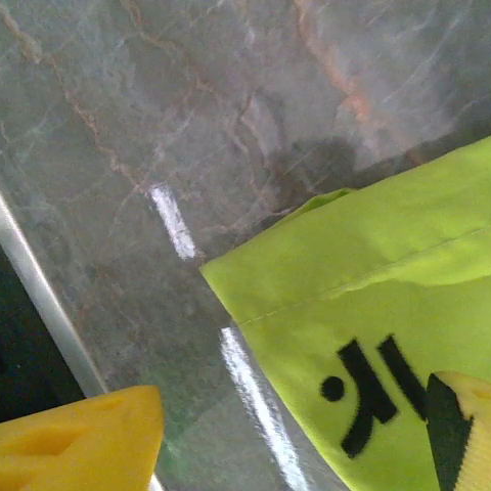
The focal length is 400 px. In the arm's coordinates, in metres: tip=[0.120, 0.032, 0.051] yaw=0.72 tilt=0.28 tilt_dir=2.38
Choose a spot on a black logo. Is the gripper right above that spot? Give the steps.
Black logo: at (372, 393)
Going straight down, the gripper lands at: (293, 359)
Offset right in the image ≈ 0.022 m
Offset up in the image ≈ -0.008 m
Image right, in the arm's axes = (cos(yaw), sin(yaw)) = (cos(0.72), sin(0.72)) = (0.752, 0.659)
Image up, in the arm's axes = (-sin(yaw), cos(yaw)) = (-0.659, 0.752)
Move = offset right × image right + offset up × image up = 0.022 × (0.752, 0.659) + (-0.008) × (-0.659, 0.752) = (0.022, 0.008) m
Target = tip + move = (0.120, 0.032) + (0.022, 0.008) = (0.142, 0.040) m
Length of the move = √(0.022² + 0.008²) = 0.023 m
Lined up (within 0.02 m)? 0.023 ≥ 0.02, so no
